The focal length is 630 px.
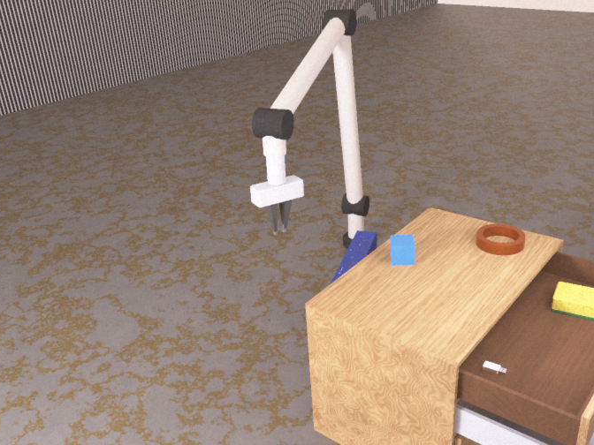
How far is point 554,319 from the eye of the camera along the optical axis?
1277 mm

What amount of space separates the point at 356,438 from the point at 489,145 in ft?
6.17

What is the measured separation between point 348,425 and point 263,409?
237mm

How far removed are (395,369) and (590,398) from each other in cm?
31.4

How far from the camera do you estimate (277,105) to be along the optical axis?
1.42m

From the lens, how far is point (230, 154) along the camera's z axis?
116.58 inches

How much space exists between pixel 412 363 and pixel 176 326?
845mm

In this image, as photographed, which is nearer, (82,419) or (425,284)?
(425,284)

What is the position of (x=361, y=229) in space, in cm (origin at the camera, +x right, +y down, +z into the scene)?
(21.1, 2.2, 206.5)

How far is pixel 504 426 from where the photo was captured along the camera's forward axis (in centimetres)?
106.6

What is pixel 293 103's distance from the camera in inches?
56.62

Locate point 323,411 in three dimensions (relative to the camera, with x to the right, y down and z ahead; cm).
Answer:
(5.7, 40.2, 133.7)

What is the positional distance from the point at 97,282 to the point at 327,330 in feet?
3.44

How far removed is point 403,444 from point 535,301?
1.344 feet

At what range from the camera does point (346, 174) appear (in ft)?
6.44

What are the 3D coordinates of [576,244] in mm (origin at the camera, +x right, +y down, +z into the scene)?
(883, 68, 2028)

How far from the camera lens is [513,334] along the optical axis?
1.24m

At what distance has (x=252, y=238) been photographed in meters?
2.20

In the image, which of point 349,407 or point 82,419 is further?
point 82,419

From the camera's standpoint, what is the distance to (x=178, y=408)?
1468mm
